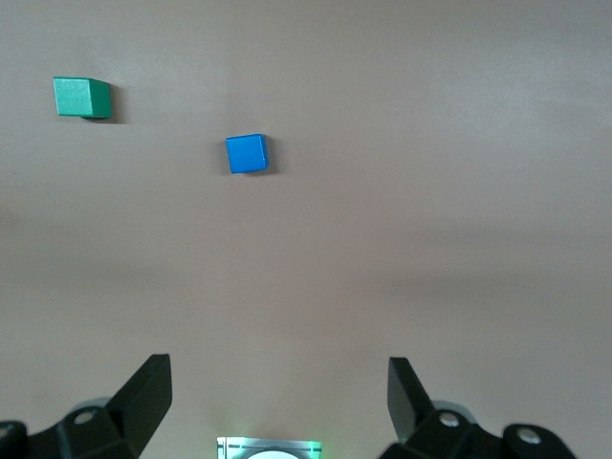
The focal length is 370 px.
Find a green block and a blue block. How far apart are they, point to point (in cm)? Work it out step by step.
Green block: at (83, 98), depth ≈ 48.9 cm
Blue block: at (247, 153), depth ≈ 51.2 cm
Gap in the image plane ≈ 22.6 cm
Depth gap = 51.2 - 48.9 = 2.3 cm
Total distance = √(gap in the image plane² + depth gap²) = √(22.6² + 2.3²) = 22.7 cm
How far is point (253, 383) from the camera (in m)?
0.66
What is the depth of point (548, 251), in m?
0.60
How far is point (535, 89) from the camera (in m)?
0.54
